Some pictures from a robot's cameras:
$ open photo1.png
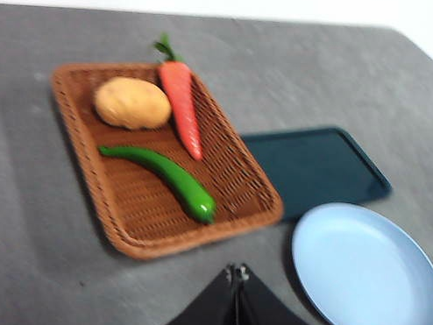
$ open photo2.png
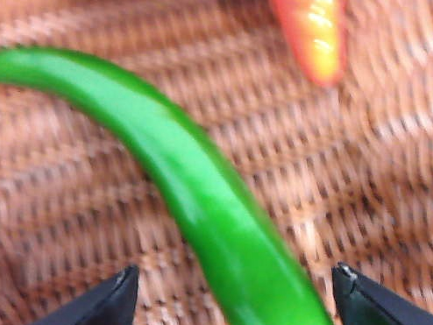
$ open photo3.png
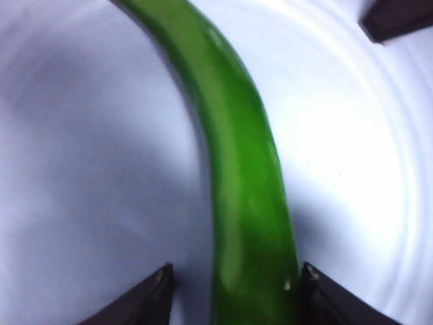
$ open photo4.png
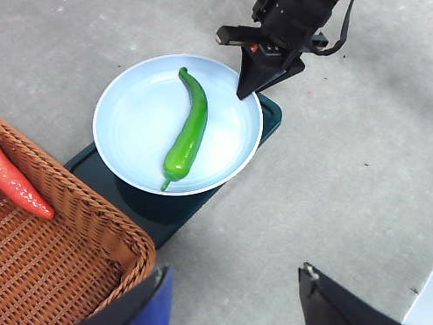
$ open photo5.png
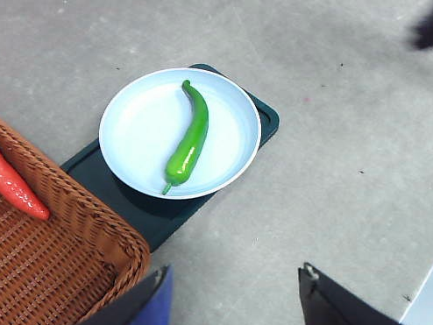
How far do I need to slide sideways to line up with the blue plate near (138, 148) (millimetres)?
124 mm left
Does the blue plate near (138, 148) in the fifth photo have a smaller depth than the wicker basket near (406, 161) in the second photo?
no
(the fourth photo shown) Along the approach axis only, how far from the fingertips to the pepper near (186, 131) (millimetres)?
351 mm
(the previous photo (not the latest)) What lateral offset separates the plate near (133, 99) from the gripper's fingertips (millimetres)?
128 mm left
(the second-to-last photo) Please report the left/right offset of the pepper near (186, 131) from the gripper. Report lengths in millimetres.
60 mm left
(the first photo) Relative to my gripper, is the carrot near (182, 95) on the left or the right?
left
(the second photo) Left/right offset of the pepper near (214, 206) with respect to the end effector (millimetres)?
7 mm left
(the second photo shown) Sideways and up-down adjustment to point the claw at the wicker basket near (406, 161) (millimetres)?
55 mm right, 37 mm up
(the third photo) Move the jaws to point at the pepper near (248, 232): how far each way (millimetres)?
3 mm right, 21 mm up
